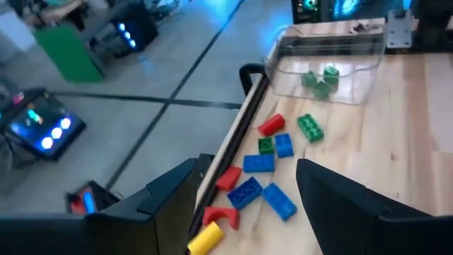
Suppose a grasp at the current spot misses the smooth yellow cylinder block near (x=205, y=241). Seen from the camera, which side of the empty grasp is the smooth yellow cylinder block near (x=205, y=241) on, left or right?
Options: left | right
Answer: left
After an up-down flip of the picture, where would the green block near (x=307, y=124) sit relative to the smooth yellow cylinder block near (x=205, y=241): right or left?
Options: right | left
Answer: right
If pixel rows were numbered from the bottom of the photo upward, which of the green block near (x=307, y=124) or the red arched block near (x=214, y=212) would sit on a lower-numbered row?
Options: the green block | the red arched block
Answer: the red arched block
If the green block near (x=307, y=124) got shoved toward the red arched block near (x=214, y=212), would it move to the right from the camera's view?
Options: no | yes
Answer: no
